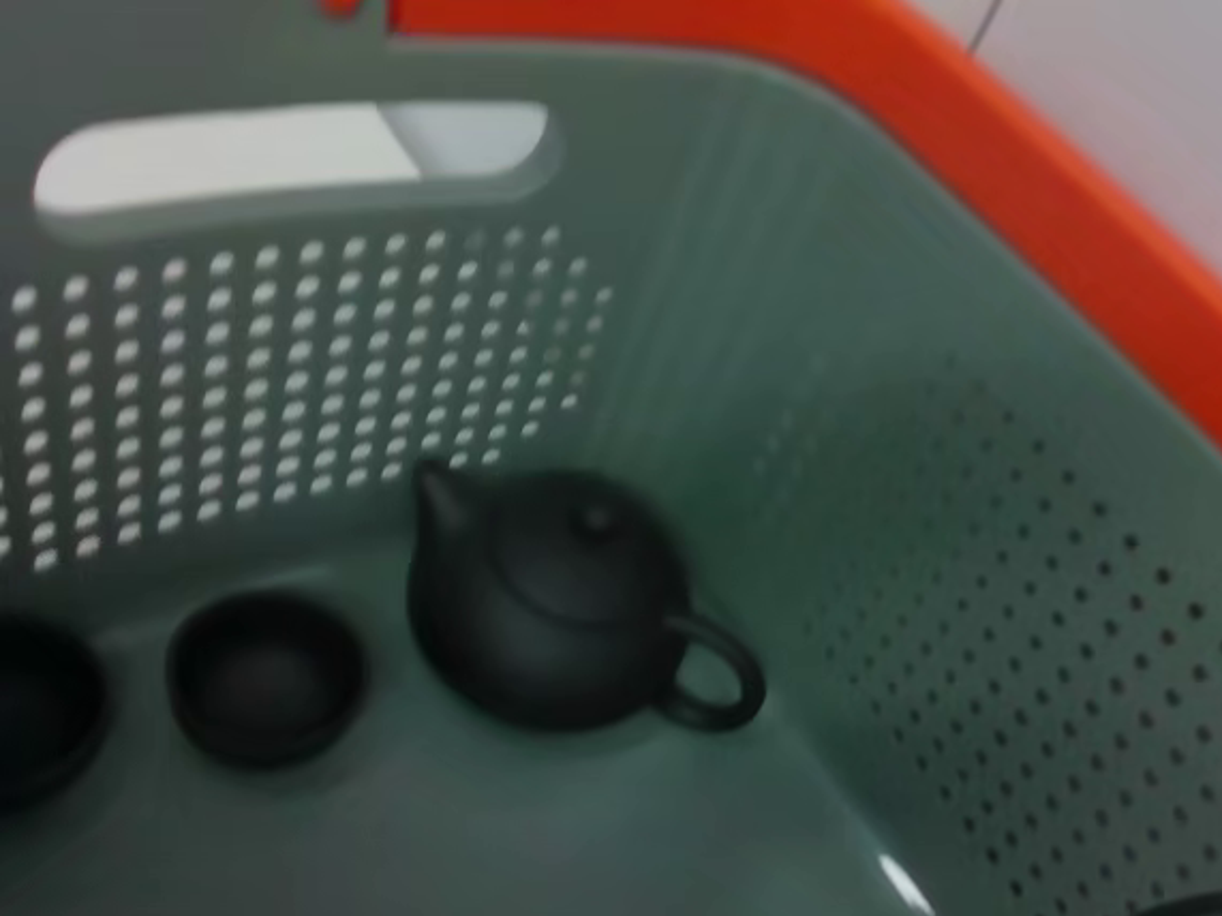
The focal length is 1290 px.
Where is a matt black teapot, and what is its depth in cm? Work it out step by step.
Pixel: (548, 591)
Edges: (582, 726), (596, 476)
Apparent size = sqrt((596 - 582)^2 + (726 - 476)^2) = 250 px
Real size ≈ 7.1 cm
Depth = focal length * real size / apparent size = 1290 * 7.1 / 250 = 36.6 cm
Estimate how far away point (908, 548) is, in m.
0.339
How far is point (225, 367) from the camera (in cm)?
30.4
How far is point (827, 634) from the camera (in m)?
0.375
